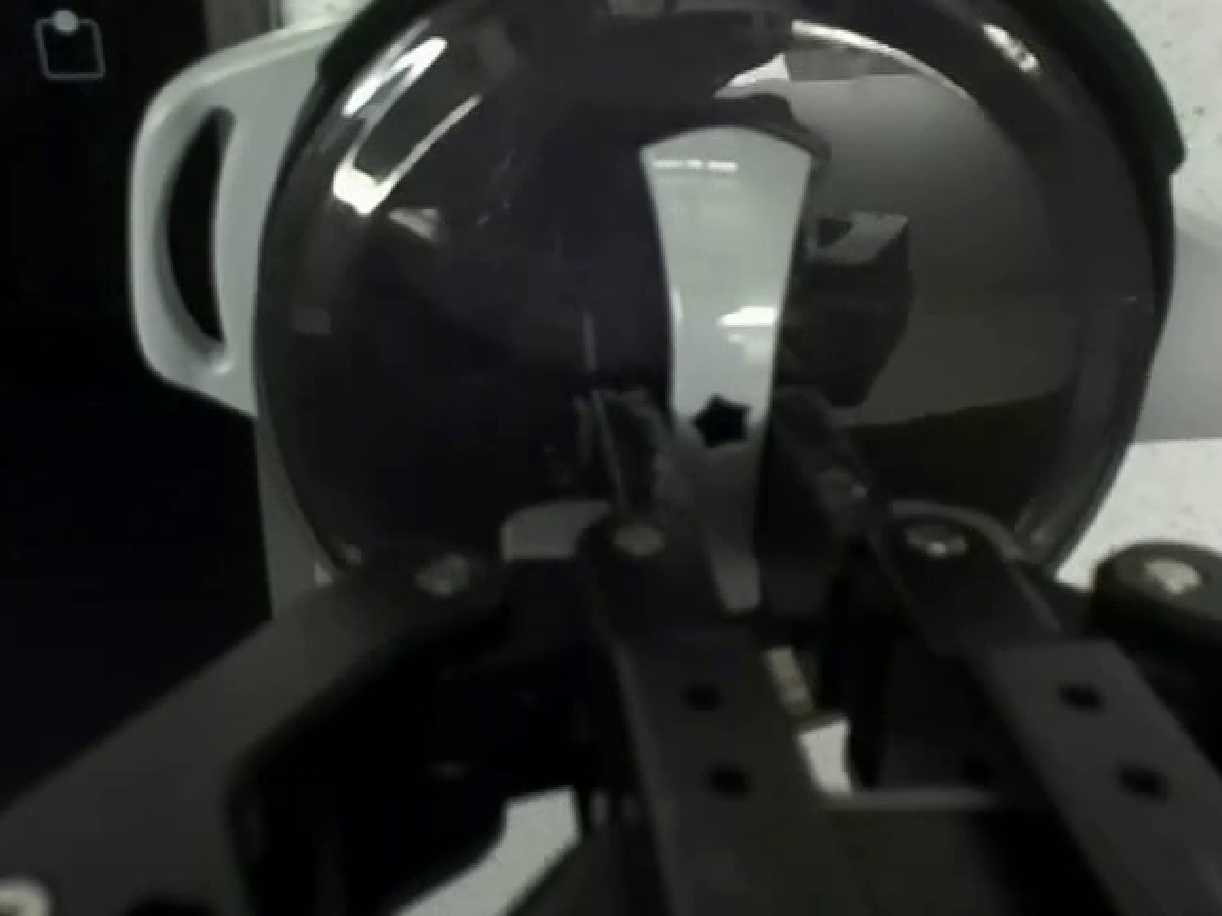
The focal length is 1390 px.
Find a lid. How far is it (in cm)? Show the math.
Location: (711, 164)
Edges: (270, 222), (1165, 217)
Apparent span = √((1165 - 270)² + (222 - 217)²) = 895 px
Actual span ≈ 10.6 cm
Depth = focal length × actual span / apparent span = 1390 × 10.6 / 895 = 16.5 cm
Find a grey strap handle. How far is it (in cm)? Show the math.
Location: (248, 84)
Edges: (172, 382), (245, 42)
Apparent span = √((245 - 172)² + (382 - 42)²) = 348 px
Actual span ≈ 4.7 cm
Depth = focal length × actual span / apparent span = 1390 × 4.7 / 348 = 18.8 cm
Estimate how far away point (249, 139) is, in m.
0.176
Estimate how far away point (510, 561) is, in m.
0.132
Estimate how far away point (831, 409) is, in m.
0.170
